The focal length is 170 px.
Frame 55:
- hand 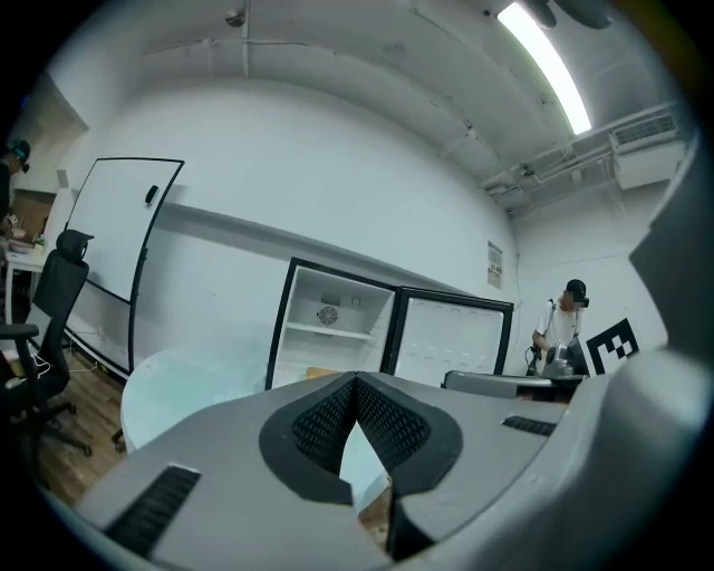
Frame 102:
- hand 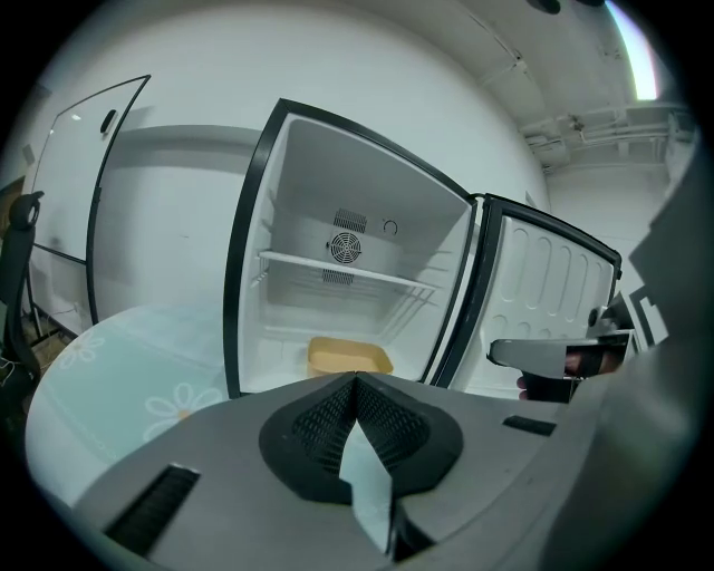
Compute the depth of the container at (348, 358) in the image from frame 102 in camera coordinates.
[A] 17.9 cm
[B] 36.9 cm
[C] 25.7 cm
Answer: B
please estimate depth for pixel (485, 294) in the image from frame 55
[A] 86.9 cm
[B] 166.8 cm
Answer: B
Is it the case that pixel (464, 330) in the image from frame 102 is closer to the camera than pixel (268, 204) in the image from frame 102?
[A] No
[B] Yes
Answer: A
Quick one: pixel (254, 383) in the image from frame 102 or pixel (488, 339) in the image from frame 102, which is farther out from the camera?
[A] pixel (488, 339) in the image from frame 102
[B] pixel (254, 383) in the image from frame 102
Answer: A
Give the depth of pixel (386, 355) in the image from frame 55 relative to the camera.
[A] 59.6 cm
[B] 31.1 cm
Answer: A
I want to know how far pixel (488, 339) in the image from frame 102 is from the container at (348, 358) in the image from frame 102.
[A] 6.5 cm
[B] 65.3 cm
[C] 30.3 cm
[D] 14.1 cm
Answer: C
